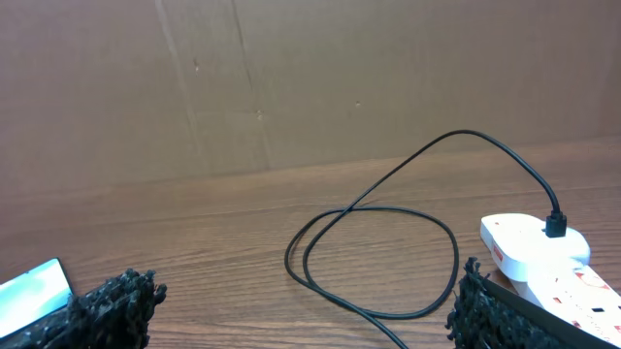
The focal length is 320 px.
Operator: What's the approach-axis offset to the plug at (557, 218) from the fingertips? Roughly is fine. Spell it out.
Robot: fifteen centimetres
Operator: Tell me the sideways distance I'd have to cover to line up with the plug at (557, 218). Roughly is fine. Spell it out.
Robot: twenty-one centimetres right
